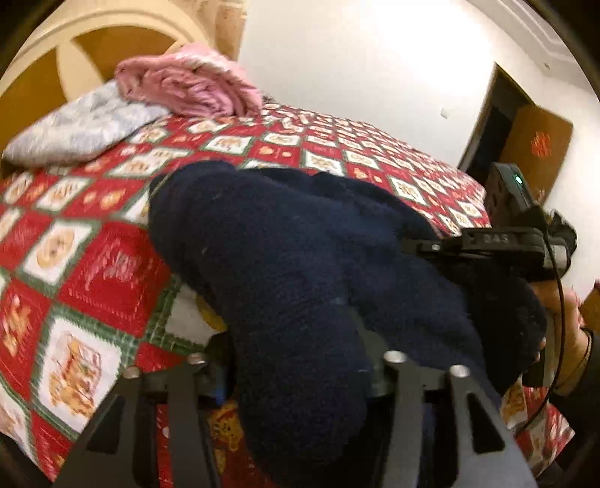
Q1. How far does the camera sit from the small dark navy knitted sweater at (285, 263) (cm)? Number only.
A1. 9

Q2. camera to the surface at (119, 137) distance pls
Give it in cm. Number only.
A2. 31

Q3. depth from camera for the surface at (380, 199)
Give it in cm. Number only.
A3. 20

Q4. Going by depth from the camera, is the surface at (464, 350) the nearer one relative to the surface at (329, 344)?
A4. nope

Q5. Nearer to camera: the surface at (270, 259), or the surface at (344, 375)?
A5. surface at (344, 375)

